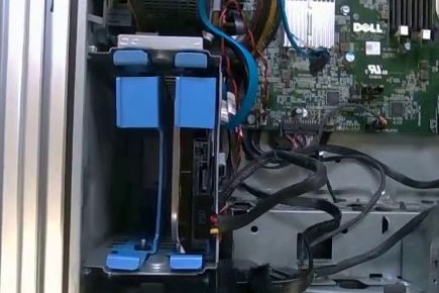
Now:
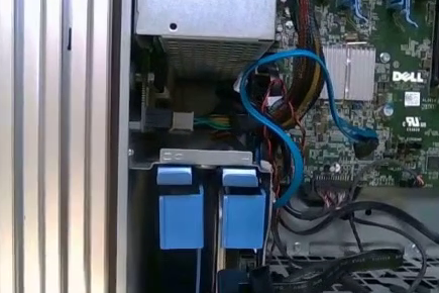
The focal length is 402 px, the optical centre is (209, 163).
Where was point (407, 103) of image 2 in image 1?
[368, 52]
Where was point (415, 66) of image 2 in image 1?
[374, 18]
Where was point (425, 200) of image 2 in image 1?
[392, 148]
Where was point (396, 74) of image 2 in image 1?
[356, 25]
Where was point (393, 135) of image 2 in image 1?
[356, 82]
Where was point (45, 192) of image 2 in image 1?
[26, 139]
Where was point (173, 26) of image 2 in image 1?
out of view
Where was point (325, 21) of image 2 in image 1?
out of view
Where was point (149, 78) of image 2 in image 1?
out of view
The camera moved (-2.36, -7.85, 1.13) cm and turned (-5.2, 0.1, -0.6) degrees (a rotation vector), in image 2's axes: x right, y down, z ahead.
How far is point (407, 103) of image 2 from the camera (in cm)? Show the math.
In image 1: (368, 52)
Lens distortion: small
Without the rotation = (368, 52) rotated by (5.2, -0.1, 0.6) degrees = (373, 13)
Shift in y = 13 - 103 = -90 px
Pixels from centre = 13 - 163 = -150 px
Depth = (focal length * move down - pixels from centre * move ahead) / shift = (402 * (-7.85) - (-150) * 1.13) / (-90) = (-3155.7 - (-169.5)) / (-90) = -2986.2 / (-90) = 33.2 cm
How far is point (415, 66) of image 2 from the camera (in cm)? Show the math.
In image 1: (374, 18)
Lens distortion: small
Without the rotation = (374, 18) rotated by (5.2, -0.1, 0.6) degrees = (381, -23)
Shift in y = -23 - 66 = -89 px
Pixels from centre = -23 - 163 = -186 px
Depth = (focal length * move down - pixels from centre * move ahead) / shift = (402 * (-7.85) - (-186) * 1.13) / (-89) = (-3155.7 - (-210.18)) / (-89) = -2945.52 / (-89) = 33.1 cm
